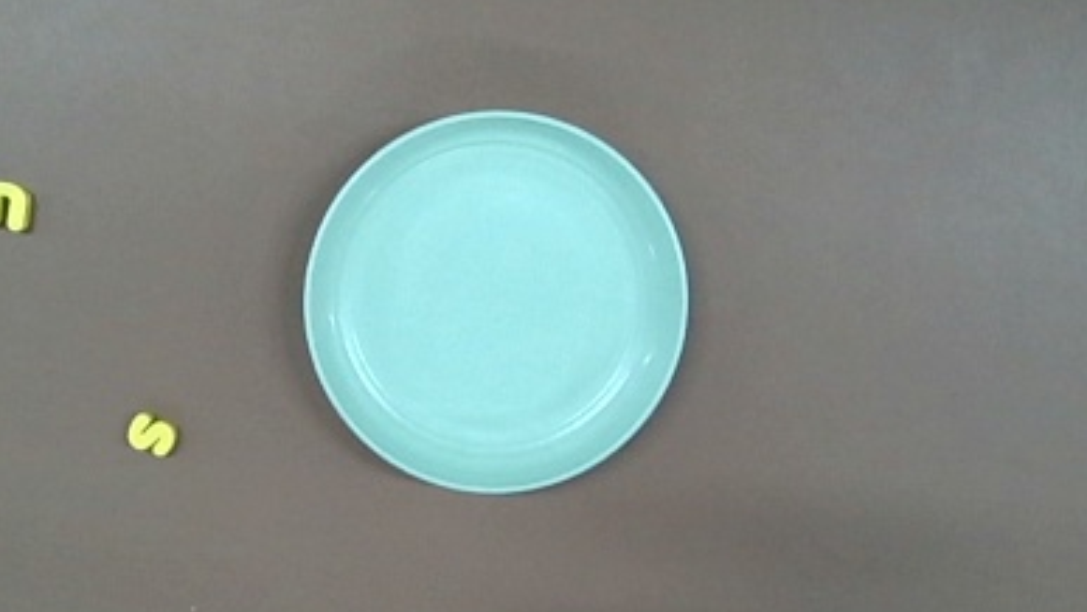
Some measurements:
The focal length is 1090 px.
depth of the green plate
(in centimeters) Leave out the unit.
58.1
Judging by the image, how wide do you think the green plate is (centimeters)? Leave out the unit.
19.9
